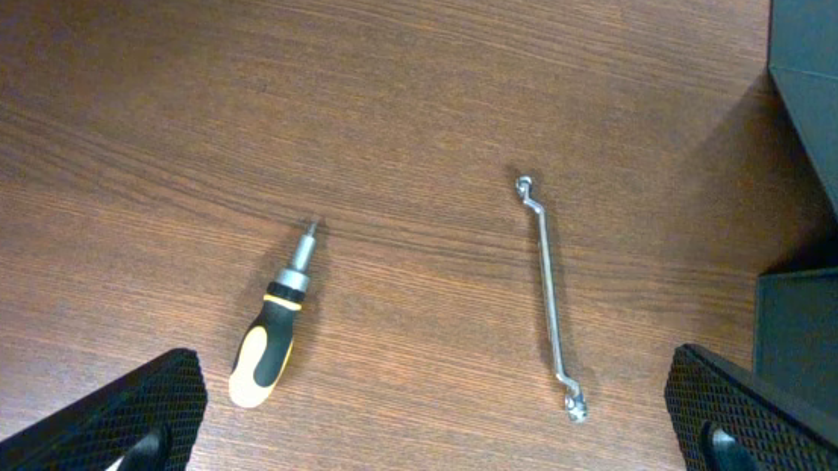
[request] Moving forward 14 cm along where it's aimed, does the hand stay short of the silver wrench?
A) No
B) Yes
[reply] B)
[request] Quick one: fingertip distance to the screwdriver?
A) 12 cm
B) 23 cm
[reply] B)
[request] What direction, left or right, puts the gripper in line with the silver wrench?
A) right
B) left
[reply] A)
